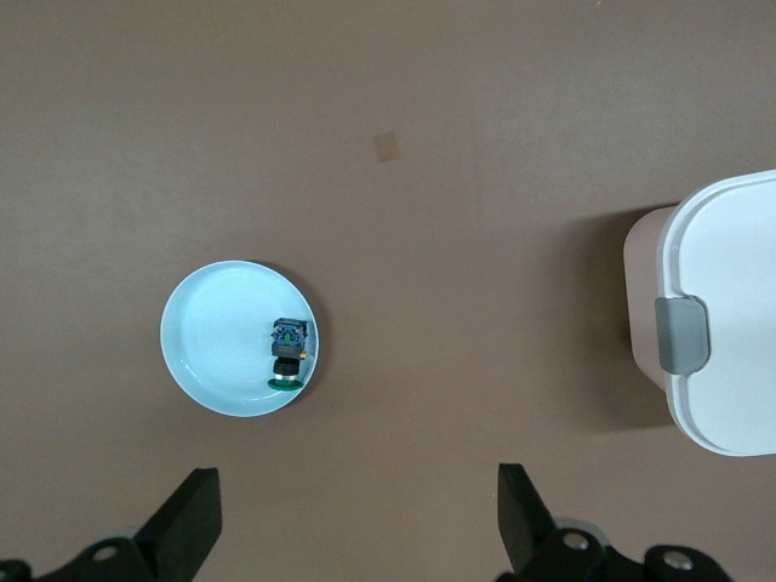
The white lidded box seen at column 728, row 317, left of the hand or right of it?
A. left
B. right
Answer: B. right
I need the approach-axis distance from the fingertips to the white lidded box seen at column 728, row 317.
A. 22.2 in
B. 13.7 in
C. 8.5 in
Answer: C. 8.5 in
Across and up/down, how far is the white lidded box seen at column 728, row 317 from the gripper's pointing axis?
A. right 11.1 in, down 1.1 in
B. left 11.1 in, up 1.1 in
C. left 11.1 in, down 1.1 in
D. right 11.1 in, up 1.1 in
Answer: D. right 11.1 in, up 1.1 in
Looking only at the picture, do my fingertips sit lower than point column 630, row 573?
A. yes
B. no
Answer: B. no
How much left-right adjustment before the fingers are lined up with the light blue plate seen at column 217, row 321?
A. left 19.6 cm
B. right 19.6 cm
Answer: A. left 19.6 cm
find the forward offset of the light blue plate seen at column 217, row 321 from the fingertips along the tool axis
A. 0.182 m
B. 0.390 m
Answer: B. 0.390 m
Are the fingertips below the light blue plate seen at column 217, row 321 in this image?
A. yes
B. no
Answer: A. yes
